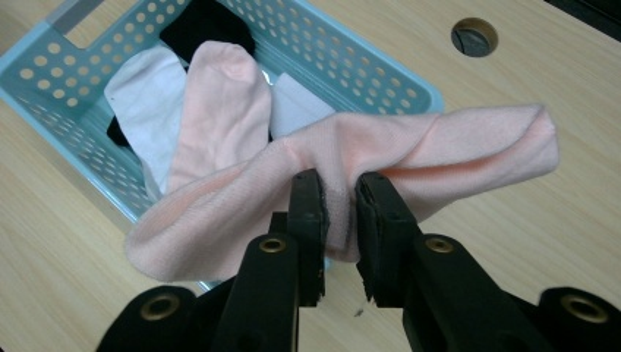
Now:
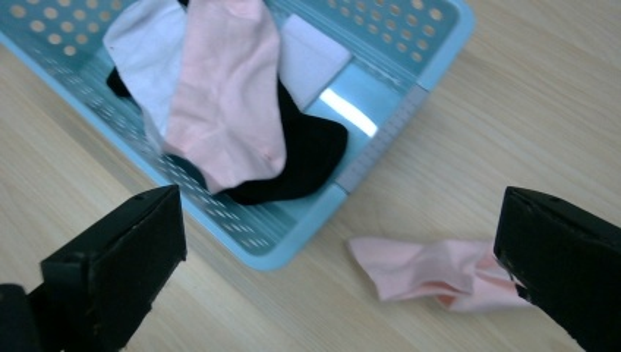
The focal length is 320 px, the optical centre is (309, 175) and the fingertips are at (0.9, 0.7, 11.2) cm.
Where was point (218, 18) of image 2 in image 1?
[215, 81]
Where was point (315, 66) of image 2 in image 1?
[304, 123]
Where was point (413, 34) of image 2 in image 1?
[393, 103]
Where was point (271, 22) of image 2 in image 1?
[264, 82]
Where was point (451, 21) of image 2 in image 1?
[425, 101]
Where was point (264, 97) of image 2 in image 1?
[256, 154]
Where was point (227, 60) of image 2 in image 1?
[223, 121]
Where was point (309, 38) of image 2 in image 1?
[299, 97]
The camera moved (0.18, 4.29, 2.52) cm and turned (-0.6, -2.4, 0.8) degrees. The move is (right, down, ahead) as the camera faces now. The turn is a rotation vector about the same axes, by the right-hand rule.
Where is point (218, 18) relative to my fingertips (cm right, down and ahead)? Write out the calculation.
Same point in image 1: (215, 81)
Lens distortion: small
Corrected for the turn = (215, 81) rotated by (0.6, 2.4, -0.8) degrees = (228, 80)
Parallax in y = 80 - 18 = 62 px
Pixels from centre = 80 - 175 = -95 px
Depth = (focal length · move down - pixels from centre · move ahead) / parallax = (320 · 4.29 - (-95) · 2.52) / 62 = (1372.8 - (-239.4)) / 62 = 1612.2 / 62 = 26.0 cm
Right of the camera ≈ -7.5 cm
Down from the camera ≈ -12.9 cm
Offset = (right, down, depth) - fingertips = (-7.5, -12.9, 26.0) - (0.9, 0.7, 11.2) = (-8.4, -13.6, 14.8) cm
Would closing now pinch that exact spot? no
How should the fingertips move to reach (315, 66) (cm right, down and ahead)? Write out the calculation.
Same point in image 1: (304, 123)
Lens distortion: small
Corrected for the turn = (304, 123) rotated by (0.6, 2.4, -0.8) degrees = (317, 120)
Parallax in y = 120 - 66 = 54 px
Pixels from centre = 120 - 175 = -55 px
Depth = (focal length · move down - pixels from centre · move ahead) / parallax = (320 · 4.29 - (-55) · 2.52) / 54 = (1372.8 - (-138.6)) / 54 = 1511.4 / 54 = 28.0 cm
Right of the camera = (x - centre x) · depth / focal length = (315 - 309) · 28.0 / 320 = 0.5 cm
Down from the camera = (y - centre y) · depth / focal length = (66 - 175) · 28.0 / 320 = -9.5 cm
Offset = (right, down, depth) - fingertips = (0.5, -9.5, 28.0) - (0.9, 0.7, 11.2) = (-0.4, -10.2, 16.8) cm
Would closing now pinch that exact spot? no
